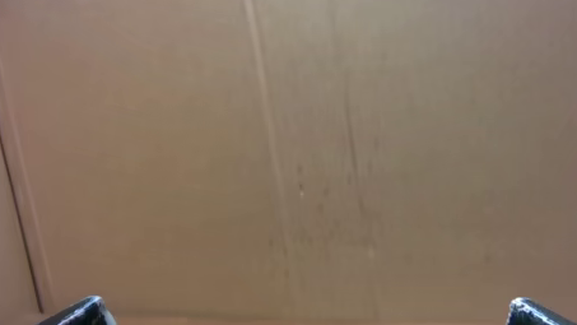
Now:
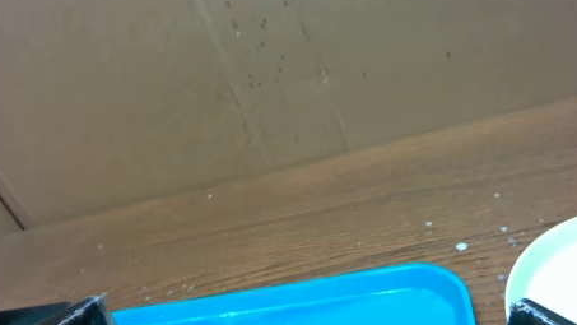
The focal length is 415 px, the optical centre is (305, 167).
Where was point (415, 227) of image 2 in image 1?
out of view
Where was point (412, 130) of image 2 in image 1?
[443, 317]
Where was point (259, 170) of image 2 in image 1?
[288, 316]
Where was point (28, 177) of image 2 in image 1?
[70, 265]
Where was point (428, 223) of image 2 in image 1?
out of view
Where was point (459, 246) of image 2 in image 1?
out of view
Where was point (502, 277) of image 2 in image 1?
out of view
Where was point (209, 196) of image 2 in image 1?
out of view
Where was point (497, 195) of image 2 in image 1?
out of view
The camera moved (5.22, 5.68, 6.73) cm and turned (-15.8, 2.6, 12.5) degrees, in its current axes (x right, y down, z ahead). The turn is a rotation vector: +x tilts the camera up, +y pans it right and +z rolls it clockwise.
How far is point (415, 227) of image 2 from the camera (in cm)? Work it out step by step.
Same point in image 1: out of view, so can't triangulate
Estimated depth ~ 42.2 cm
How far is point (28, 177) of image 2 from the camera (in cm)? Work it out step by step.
Same point in image 1: (70, 265)
Lens distortion: small
Corrected for the turn = (70, 265) rotated by (15.8, -2.6, -12.5) degrees = (70, 200)
Parallax in x = 70 - 28 = 42 px
Pixels from centre = 70 - 305 = -235 px
Depth = (focal length * move right - pixels from centre * move ahead) / parallax = (415 * 5.22 - (-235) * 6.73) / 42 = (2166.3 - (-1581.55)) / 42 = 3747.85 / 42 = 89.2 cm
